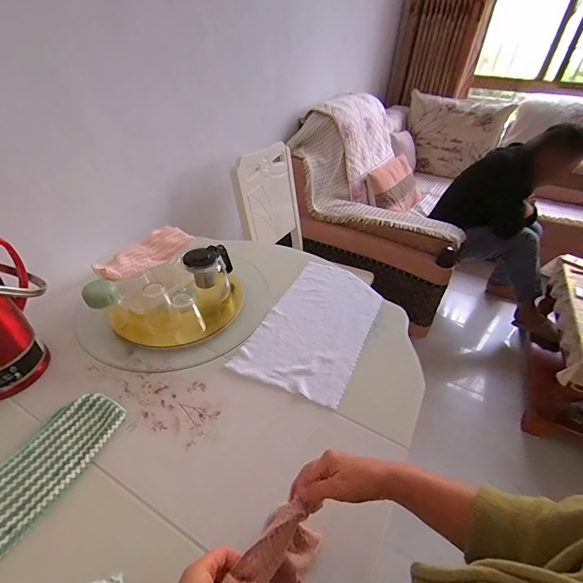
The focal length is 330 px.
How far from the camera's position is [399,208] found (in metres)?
1.97

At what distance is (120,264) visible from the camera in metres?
0.77

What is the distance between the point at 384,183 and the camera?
6.131 feet

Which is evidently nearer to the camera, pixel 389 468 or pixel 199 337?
pixel 389 468

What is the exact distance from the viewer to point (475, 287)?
2.19 m

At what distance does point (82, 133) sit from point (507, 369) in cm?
209.9

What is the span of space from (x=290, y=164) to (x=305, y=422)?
42.81 inches

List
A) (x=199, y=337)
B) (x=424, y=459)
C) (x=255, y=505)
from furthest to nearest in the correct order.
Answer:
(x=424, y=459) > (x=199, y=337) > (x=255, y=505)

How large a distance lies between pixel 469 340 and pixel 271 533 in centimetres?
221.7

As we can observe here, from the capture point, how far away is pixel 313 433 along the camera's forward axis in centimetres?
63.1

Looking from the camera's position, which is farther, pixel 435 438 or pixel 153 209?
pixel 435 438

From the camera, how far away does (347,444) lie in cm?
61.8

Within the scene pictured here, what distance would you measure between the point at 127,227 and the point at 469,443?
1.56 meters

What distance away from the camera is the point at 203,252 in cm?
78.7

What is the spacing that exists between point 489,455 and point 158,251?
1.47 meters

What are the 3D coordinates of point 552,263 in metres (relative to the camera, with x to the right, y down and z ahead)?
(1.316, -0.142, 1.648)

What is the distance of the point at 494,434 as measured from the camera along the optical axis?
4.411 ft

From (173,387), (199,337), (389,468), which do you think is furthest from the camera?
(199,337)

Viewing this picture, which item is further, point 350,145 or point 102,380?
point 350,145

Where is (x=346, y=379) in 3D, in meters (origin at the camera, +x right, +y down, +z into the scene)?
(0.120, 0.191, 0.711)

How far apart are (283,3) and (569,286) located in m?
1.88

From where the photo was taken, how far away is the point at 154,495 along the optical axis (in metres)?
0.53

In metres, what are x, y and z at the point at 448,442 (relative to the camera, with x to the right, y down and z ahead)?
(0.675, 0.650, 1.405)
